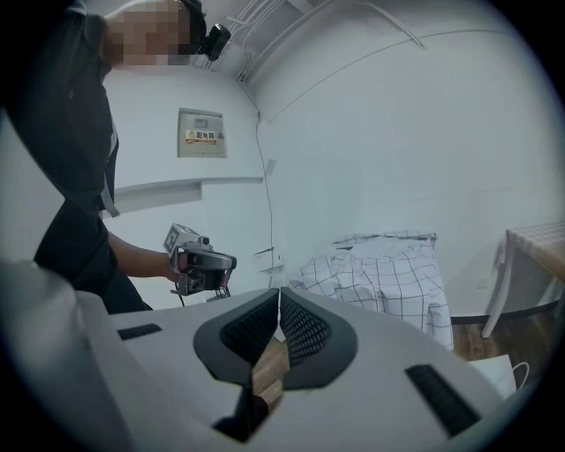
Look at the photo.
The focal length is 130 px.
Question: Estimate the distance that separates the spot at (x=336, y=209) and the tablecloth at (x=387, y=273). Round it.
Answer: Roughly 69 centimetres in a straight line.

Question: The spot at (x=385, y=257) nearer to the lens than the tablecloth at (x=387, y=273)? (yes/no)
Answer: no

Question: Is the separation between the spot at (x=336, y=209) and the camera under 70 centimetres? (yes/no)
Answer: no

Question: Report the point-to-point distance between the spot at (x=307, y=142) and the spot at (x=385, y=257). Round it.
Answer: Roughly 107 centimetres in a straight line.

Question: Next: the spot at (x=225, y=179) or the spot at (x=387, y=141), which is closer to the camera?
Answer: The spot at (x=387, y=141) is nearer.

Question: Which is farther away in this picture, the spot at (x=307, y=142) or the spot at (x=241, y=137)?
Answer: The spot at (x=241, y=137) is more distant.

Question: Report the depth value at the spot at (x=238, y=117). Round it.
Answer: Depth: 124 centimetres.

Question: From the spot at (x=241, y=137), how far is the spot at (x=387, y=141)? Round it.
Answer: Somewhere around 135 centimetres.

